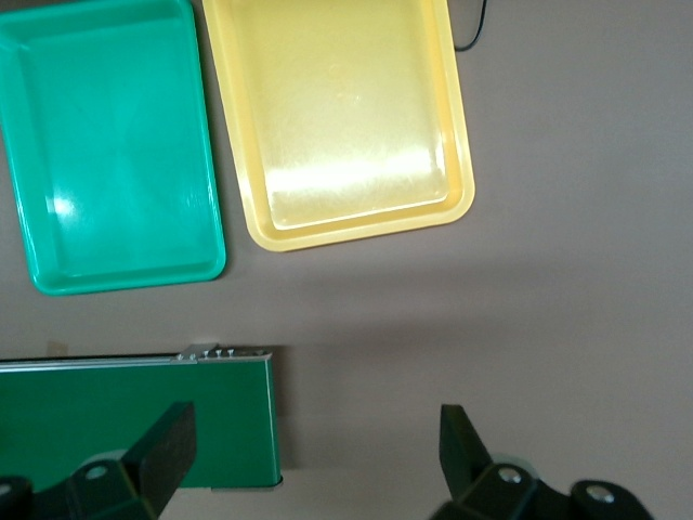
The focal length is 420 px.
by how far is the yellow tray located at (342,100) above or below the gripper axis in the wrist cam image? Up 21.0 cm
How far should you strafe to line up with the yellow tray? Right 0.6 cm
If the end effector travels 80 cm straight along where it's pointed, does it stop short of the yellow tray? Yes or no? No
